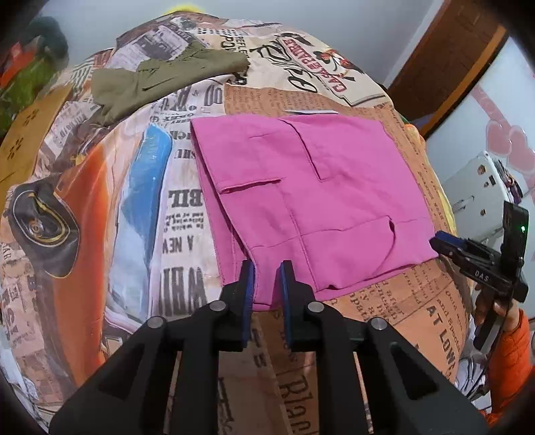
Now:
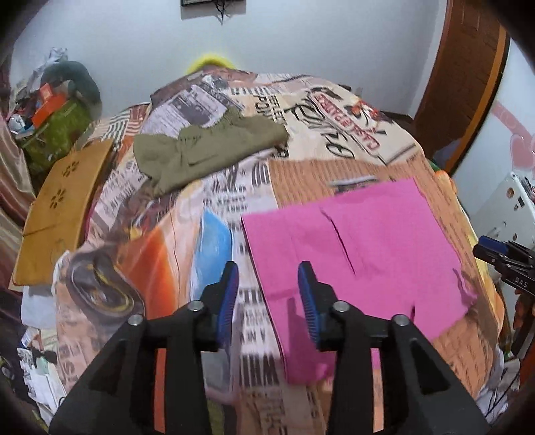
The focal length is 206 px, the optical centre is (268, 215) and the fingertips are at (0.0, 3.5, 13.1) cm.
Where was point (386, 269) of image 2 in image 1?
[356, 179]
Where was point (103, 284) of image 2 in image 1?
[41, 213]
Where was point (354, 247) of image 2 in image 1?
[319, 154]
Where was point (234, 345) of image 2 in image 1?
[155, 257]
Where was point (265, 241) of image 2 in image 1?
[218, 140]
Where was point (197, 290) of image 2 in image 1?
[126, 199]
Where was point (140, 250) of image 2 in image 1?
[79, 170]
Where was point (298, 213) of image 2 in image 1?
[256, 119]
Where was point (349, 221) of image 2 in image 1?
[312, 134]
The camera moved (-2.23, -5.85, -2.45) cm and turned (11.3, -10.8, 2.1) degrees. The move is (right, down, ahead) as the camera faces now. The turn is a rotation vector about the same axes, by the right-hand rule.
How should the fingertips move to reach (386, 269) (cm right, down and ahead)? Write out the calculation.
Match in image 1: (356, 179)
Lens distortion: too large to triangulate
Depth by eye ≈ 21.3 cm
Right of the camera ≈ 14.3 cm
Down from the camera ≈ 6.5 cm
Offset = (right, down, depth) - fingertips = (14.3, 6.5, 21.3) - (0.0, 3.5, 13.1) = (14.3, 3.0, 8.2) cm
Between the fingers? no
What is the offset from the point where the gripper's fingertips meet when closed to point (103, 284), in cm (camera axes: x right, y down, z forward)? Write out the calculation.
Match in image 1: (41, 213)
Lens distortion: too large to triangulate
Depth by eye ≈ 20.3 cm
Right of the camera ≈ -22.8 cm
Down from the camera ≈ 9.6 cm
Offset = (right, down, depth) - fingertips = (-22.8, 9.6, 20.3) - (0.0, 3.5, 13.1) = (-22.8, 6.1, 7.2) cm
Between the fingers? no
